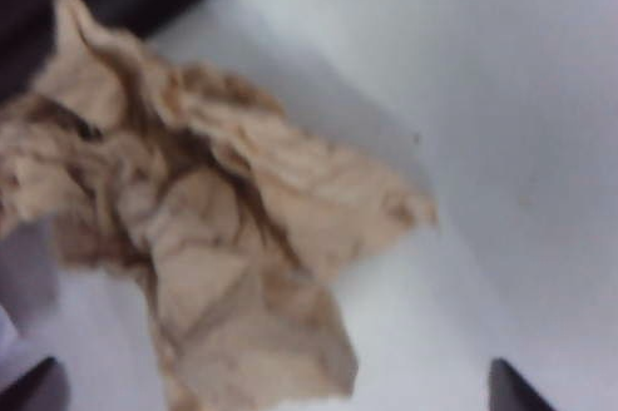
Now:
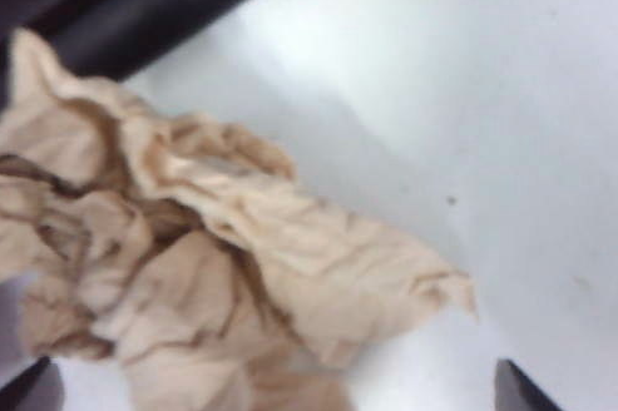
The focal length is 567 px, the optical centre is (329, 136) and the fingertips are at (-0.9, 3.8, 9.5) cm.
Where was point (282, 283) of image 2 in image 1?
[278, 200]
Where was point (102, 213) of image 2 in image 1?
[129, 146]
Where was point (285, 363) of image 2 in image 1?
[284, 274]
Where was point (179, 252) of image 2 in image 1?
[194, 179]
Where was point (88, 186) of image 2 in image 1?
[113, 130]
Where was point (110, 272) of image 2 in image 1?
[143, 188]
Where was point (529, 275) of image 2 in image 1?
[481, 196]
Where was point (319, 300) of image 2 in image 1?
[308, 215]
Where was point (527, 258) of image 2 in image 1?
[478, 183]
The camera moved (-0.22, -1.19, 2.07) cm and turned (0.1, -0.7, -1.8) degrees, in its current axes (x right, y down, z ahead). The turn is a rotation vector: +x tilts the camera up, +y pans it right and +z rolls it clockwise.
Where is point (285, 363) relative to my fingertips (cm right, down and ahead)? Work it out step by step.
Same point in image 1: (284, 274)
Lens distortion: small
With the camera's turn undone = (284, 274) rotated by (-0.1, 0.7, 1.8) degrees = (287, 274)
Shift in y = 274 - 363 = -89 px
Pixels from centre = 274 - 136 = 138 px
Depth = (focal length · move down - pixels from centre · move ahead) / shift = (567 · (-1.19) - 138 · 2.07) / (-89) = (-674.73 - 285.66) / (-89) = -960.39 / (-89) = 10.8 cm
Right of the camera = (x - centre x) · depth / focal length = (285 - 329) · 10.8 / 567 = -0.8 cm
Down from the camera = (y - centre y) · depth / focal length = (363 - 136) · 10.8 / 567 = 4.3 cm
From the fingertips = (right, down, depth) - fingertips = (-0.8, 4.3, 10.8) - (-0.9, 3.8, 9.5) = (0.1, 0.5, 1.3) cm
Between the fingers? maybe
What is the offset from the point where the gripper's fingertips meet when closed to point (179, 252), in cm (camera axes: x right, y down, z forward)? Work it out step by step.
Same point in image 1: (194, 179)
Lens distortion: small
With the camera's turn undone = (194, 179) rotated by (-0.1, 0.7, 1.8) degrees = (200, 176)
Shift in y = 176 - 252 = -76 px
Pixels from centre = 176 - 136 = 40 px
Depth = (focal length · move down - pixels from centre · move ahead) / shift = (567 · (-1.19) - 40 · 2.07) / (-76) = (-674.73 - 82.8) / (-76) = -757.53 / (-76) = 10.0 cm
Right of the camera = (x - centre x) · depth / focal length = (179 - 329) · 10.0 / 567 = -2.6 cm
Down from the camera = (y - centre y) · depth / focal length = (252 - 136) · 10.0 / 567 = 2.0 cm
From the fingertips = (right, down, depth) - fingertips = (-2.6, 2.0, 10.0) - (-0.9, 3.8, 9.5) = (-1.7, -1.8, 0.5) cm
Between the fingers? maybe
